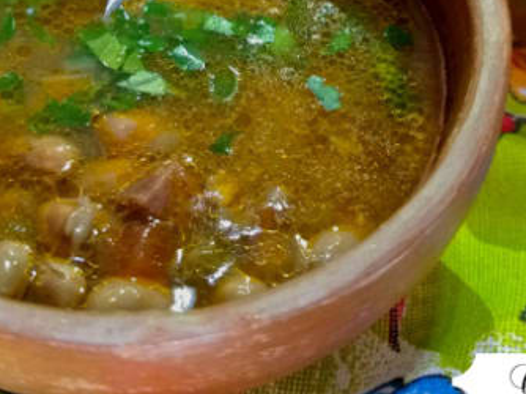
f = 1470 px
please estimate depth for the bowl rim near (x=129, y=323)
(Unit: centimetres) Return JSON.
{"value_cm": 23.9}

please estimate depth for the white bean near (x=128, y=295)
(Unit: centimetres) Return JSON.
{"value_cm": 26.2}

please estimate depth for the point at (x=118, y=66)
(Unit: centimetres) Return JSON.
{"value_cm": 30.5}

